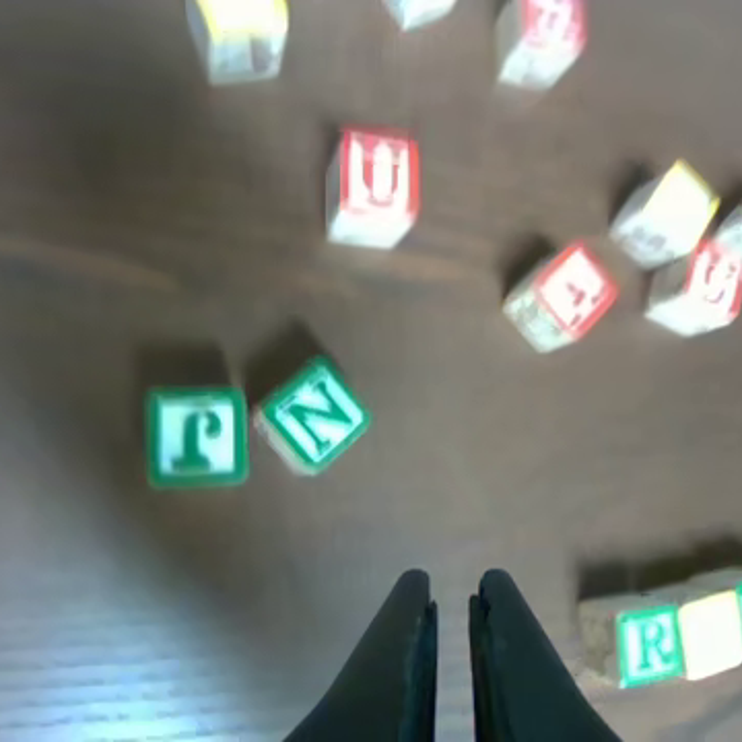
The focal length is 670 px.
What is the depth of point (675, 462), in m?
0.325
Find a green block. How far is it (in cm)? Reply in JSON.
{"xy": [312, 421], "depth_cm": 23.4}
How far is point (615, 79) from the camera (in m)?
0.347
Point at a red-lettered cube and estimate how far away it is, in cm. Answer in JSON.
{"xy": [697, 287], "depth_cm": 30.6}
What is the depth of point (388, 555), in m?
0.267
